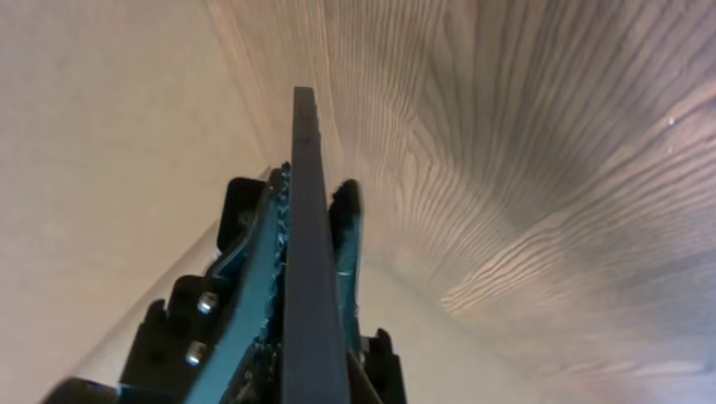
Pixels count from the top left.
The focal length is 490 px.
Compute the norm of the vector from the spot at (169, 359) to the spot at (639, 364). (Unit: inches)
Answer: 18.4 inches
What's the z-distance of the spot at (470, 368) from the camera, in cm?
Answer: 83.7 centimeters
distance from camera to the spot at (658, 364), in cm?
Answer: 45.8 centimeters
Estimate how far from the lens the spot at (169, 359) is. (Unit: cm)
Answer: 17.3 centimeters
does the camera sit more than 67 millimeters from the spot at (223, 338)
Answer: yes
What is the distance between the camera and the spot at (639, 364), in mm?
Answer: 485 millimeters
